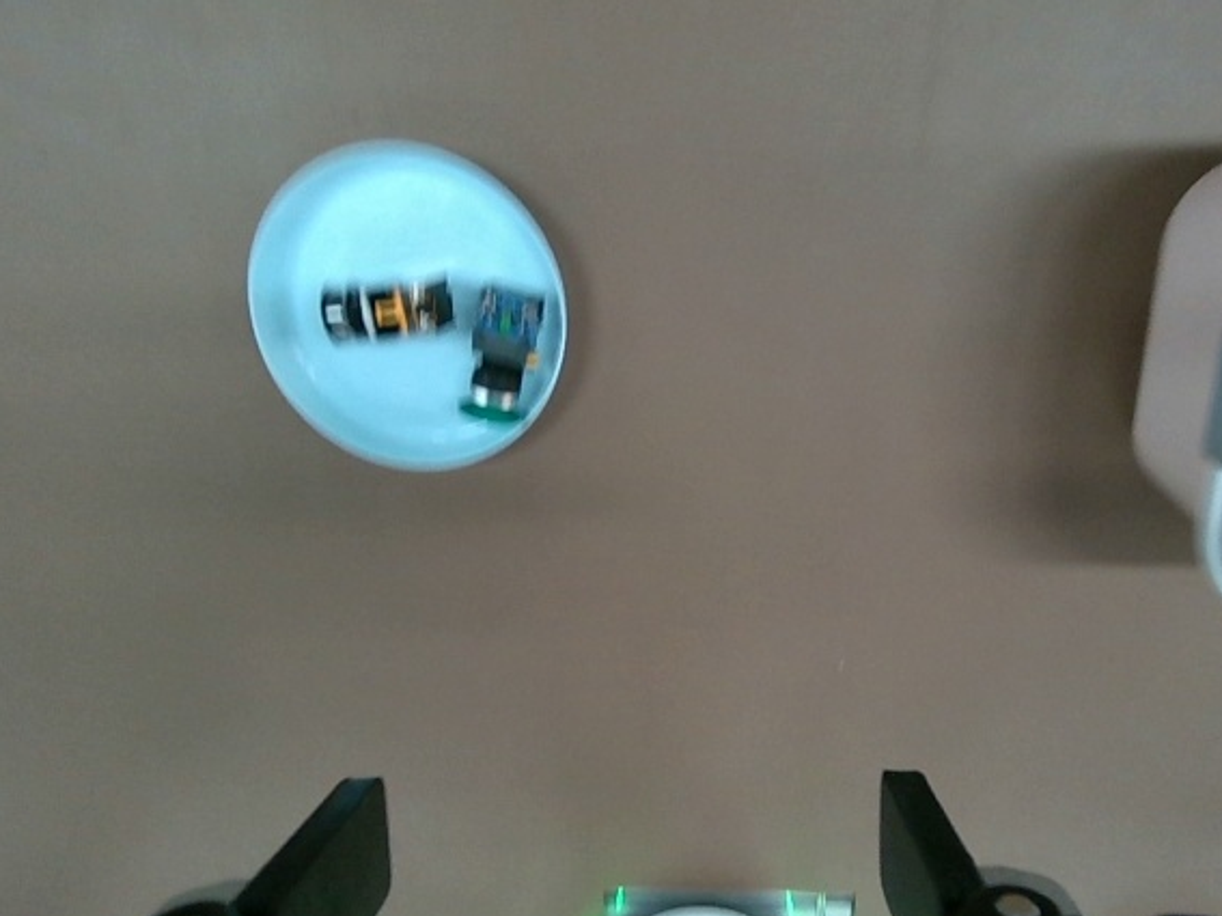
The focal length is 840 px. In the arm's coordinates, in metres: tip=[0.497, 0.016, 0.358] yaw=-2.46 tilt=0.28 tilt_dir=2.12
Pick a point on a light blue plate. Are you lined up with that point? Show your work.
Light blue plate: pixel (376, 212)
Going straight down, the gripper lands at: (696, 364)
Error right in the picture ~ -0.182 m
Error up in the picture ~ 0.092 m
Picture right, in the arm's axes = (cos(yaw), sin(yaw)) = (cos(-2.46), sin(-2.46)) = (-0.777, -0.630)
Picture up, in the arm's axes = (-sin(yaw), cos(yaw)) = (0.630, -0.777)
Move = error right * picture right + error up * picture up = -0.182 * (-0.777, -0.630) + 0.092 * (0.630, -0.777) = (0.199, 0.043) m
New position = tip + move = (0.497, 0.016) + (0.199, 0.043) = (0.696, 0.059) m
Distance to move = sqrt(0.199**2 + 0.043**2) = 0.204 m
Lined up (within 0.02 m)? 0.204 >= 0.02, so no
